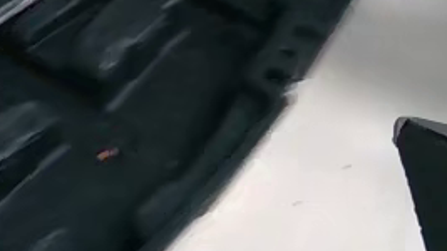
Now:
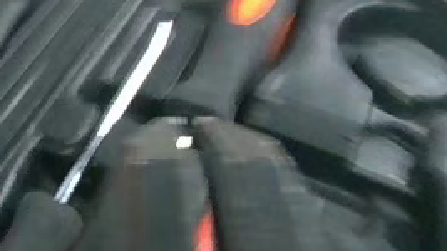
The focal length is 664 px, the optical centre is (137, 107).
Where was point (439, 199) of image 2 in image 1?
[276, 17]
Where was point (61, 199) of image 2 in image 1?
out of view
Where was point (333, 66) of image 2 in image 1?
out of view
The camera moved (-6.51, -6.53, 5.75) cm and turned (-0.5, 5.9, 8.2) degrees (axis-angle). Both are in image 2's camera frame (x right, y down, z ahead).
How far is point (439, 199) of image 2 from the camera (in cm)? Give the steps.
In image 1: (276, 17)
Lens distortion: small
Without the rotation = (276, 17) rotated by (0.5, -5.9, -8.2) degrees = (192, -1)
Disparity in x = 192 - 439 = -247 px
Pixels from centre = 192 - 137 = 55 px
Depth = (focal length * move right - pixels from centre * move ahead) / disparity = (664 * (-6.51) - 55 * 5.75) / (-247) = (-4322.64 - 316.25) / (-247) = -4638.89 / (-247) = 18.8 cm
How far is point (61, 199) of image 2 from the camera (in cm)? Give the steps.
In image 1: out of view, so can't triangulate
Estimated depth: about 16.9 cm
